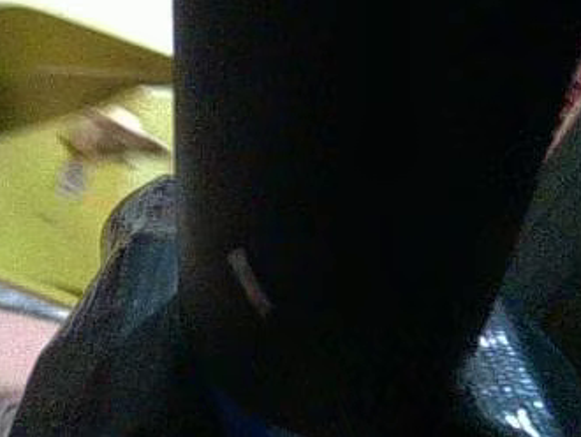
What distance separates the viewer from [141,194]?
87mm

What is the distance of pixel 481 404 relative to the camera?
6.2cm

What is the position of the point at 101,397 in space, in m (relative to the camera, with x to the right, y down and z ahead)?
(-0.015, 0.014, 0.058)

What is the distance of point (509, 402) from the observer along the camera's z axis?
0.062 metres

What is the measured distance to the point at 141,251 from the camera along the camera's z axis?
71 millimetres

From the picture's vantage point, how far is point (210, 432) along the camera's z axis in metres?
0.063

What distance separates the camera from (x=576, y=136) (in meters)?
0.712

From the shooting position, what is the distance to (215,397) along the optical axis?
6.3 centimetres

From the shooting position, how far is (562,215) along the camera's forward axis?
30.82 inches

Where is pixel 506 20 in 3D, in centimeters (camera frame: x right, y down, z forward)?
(1.6, -1.5, 5.5)

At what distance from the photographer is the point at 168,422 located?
0.058m
